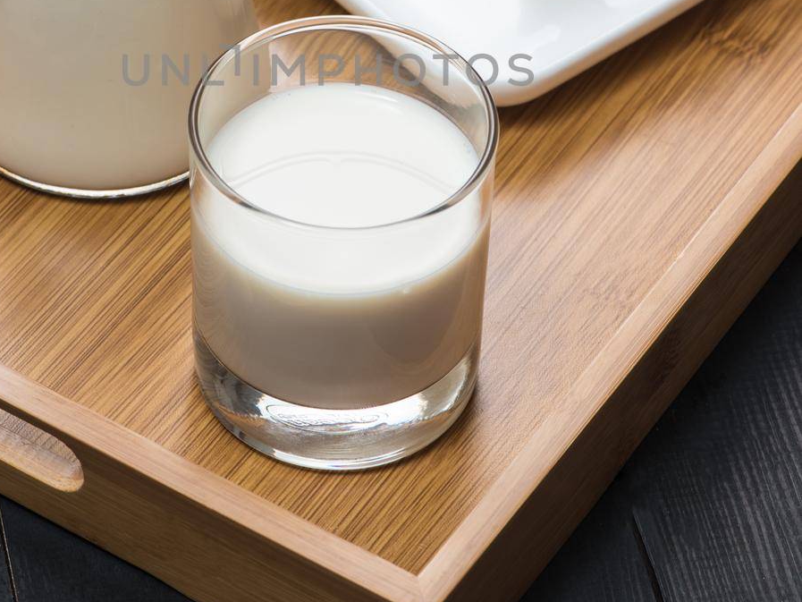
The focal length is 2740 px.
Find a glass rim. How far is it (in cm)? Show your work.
Position in the image: (349, 27)
Edges: (189, 107), (498, 122)
Size in the image = sqrt((498 - 189)**2 + (122 - 107)**2) = 309 px
Real size ~ 8.0 cm
Distance from the camera = focal length * real size / size in the image = 2740 * 8.0 / 309 = 70.9 cm
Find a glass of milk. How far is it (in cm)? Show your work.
Position in the image: (339, 241)
Edges: (334, 468), (343, 17)
Size in the image = sqrt((343 - 334)**2 + (468 - 17)**2) = 451 px
Real size ~ 11.7 cm
Distance from the camera = focal length * real size / size in the image = 2740 * 11.7 / 451 = 71.1 cm
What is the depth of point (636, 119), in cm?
83.2
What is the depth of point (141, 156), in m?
0.79
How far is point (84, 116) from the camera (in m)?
0.78
